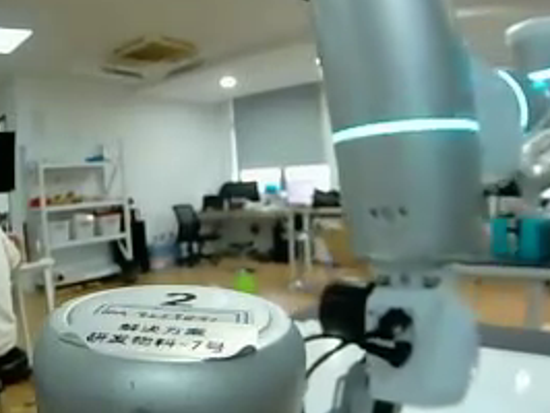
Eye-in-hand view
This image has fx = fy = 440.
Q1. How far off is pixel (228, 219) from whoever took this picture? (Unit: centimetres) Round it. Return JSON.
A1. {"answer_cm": 606}

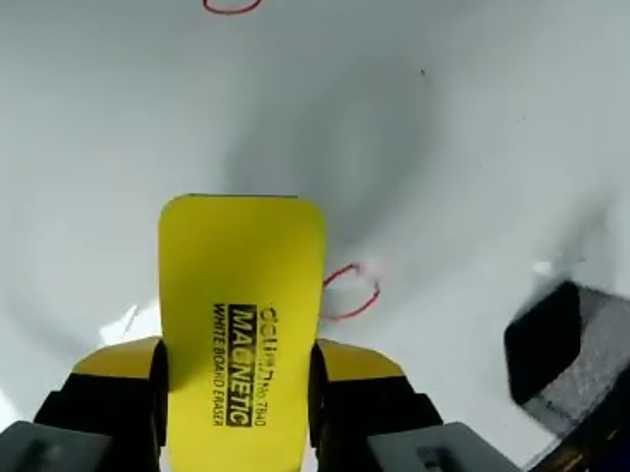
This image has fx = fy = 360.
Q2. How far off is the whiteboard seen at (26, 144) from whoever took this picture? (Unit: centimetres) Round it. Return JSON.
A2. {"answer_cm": 14}

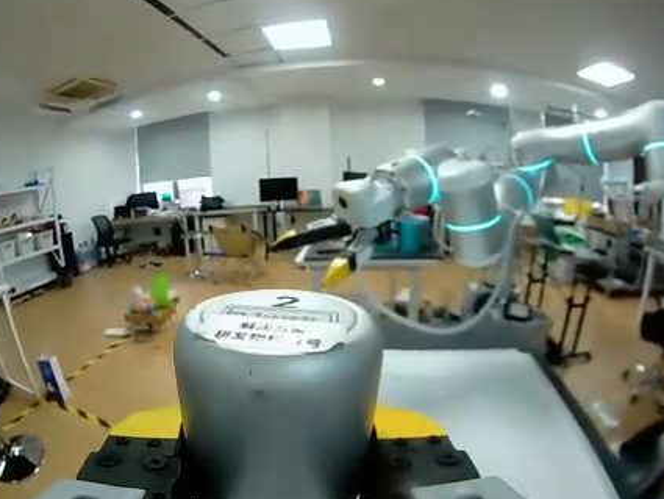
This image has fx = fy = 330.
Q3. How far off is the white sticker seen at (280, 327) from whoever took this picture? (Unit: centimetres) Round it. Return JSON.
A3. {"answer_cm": 7}

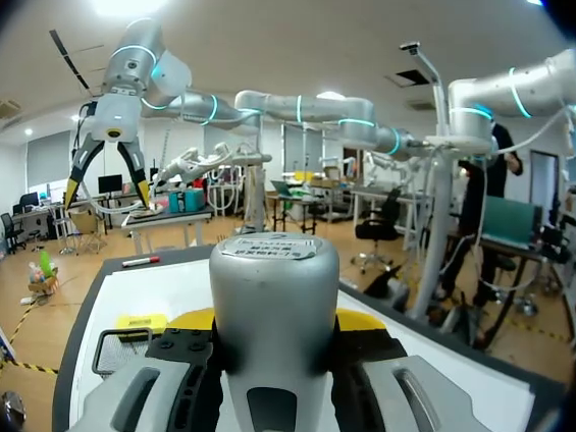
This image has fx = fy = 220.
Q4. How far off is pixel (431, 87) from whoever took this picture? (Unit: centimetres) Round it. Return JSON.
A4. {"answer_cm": 251}

